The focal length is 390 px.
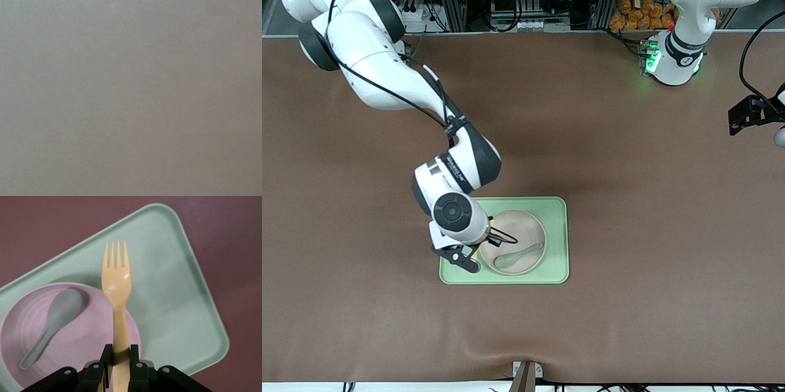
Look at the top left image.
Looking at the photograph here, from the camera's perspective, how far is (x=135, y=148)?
651mm

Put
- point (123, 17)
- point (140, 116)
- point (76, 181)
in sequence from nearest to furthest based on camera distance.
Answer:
point (123, 17) → point (140, 116) → point (76, 181)

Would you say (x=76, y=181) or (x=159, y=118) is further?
(x=76, y=181)

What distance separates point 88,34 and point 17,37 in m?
0.11

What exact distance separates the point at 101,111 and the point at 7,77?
15.9 cm

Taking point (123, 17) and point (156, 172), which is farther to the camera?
point (156, 172)

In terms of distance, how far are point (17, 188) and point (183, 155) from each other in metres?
0.30

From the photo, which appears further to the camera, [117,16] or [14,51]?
[14,51]

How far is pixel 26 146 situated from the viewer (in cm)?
68.5

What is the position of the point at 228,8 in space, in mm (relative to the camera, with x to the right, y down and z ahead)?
(145, -134, 558)

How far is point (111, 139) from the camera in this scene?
65.4 cm

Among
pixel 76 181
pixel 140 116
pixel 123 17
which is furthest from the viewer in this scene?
pixel 76 181

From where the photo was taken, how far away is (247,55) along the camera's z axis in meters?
0.57

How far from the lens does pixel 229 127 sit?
611 mm

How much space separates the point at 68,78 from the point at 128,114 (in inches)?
4.38

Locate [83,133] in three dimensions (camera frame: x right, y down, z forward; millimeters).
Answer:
(-76, 58, 660)

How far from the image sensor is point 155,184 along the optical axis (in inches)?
26.13

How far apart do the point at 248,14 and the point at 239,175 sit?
0.875 feet

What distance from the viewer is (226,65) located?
22.96 inches

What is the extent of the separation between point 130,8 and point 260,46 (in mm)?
207

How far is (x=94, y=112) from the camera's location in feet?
2.12

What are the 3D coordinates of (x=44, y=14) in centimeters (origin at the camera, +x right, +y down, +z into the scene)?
(-13.0, -12.9, 61.2)

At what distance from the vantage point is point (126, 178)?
67.0 centimetres
